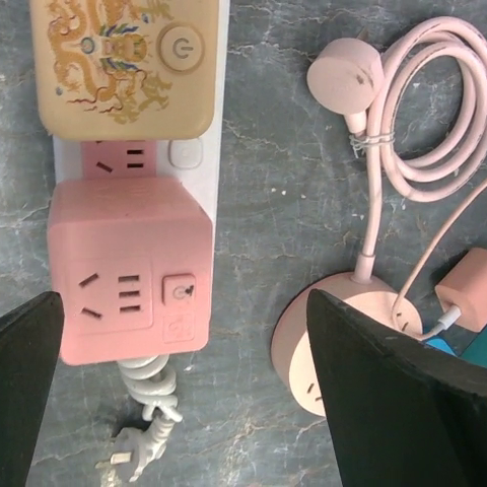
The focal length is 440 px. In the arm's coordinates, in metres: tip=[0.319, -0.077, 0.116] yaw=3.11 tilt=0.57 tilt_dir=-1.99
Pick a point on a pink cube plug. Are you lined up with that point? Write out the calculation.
Pink cube plug: at (129, 266)
Where the gripper would land: (173, 280)
Offset right in the picture ≈ -0.015 m
Offset up in the picture ≈ 0.008 m
Picture right, in the arm's axes = (cos(yaw), sin(yaw)) = (cos(3.11), sin(3.11)) = (-1.000, 0.032)
Picture up, in the arm's axes = (-sin(yaw), cos(yaw)) = (-0.032, -1.000)
Move = offset right * picture right + offset up * picture up = -0.015 * (-1.000, 0.032) + 0.008 * (-0.032, -1.000) = (0.015, -0.008) m
Goal = tip + move = (0.319, -0.077) + (0.015, -0.008) = (0.334, -0.085) m
Distance to move = sqrt(0.015^2 + (-0.008)^2) = 0.017 m
Lined up (within 0.02 m)? 0.017 < 0.02, so yes
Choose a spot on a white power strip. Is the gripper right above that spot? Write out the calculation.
White power strip: at (198, 162)
Where the gripper would land: (173, 280)
Offset right in the picture ≈ 0.026 m
Offset up in the picture ≈ 0.033 m
Picture right, in the arm's axes = (cos(yaw), sin(yaw)) = (cos(3.11), sin(3.11)) = (-1.000, 0.032)
Picture up, in the arm's axes = (-sin(yaw), cos(yaw)) = (-0.032, -1.000)
Move = offset right * picture right + offset up * picture up = 0.026 * (-1.000, 0.032) + 0.033 * (-0.032, -1.000) = (-0.027, -0.032) m
Goal = tip + move = (0.319, -0.077) + (-0.027, -0.032) = (0.292, -0.109) m
Distance to move = sqrt((-0.027)^2 + (-0.032)^2) = 0.042 m
Lined up (within 0.02 m)? 0.042 >= 0.02, so no
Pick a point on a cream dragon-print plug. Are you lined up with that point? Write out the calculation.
Cream dragon-print plug: at (127, 61)
Where the gripper would land: (173, 280)
Offset right in the picture ≈ -0.013 m
Offset up in the picture ≈ 0.076 m
Picture right, in the arm's axes = (cos(yaw), sin(yaw)) = (cos(3.11), sin(3.11)) = (-1.000, 0.032)
Picture up, in the arm's axes = (-sin(yaw), cos(yaw)) = (-0.032, -1.000)
Move = offset right * picture right + offset up * picture up = -0.013 * (-1.000, 0.032) + 0.076 * (-0.032, -1.000) = (0.011, -0.076) m
Goal = tip + move = (0.319, -0.077) + (0.011, -0.076) = (0.330, -0.153) m
Distance to move = sqrt(0.011^2 + (-0.076)^2) = 0.077 m
Lined up (within 0.02 m)? 0.077 >= 0.02, so no
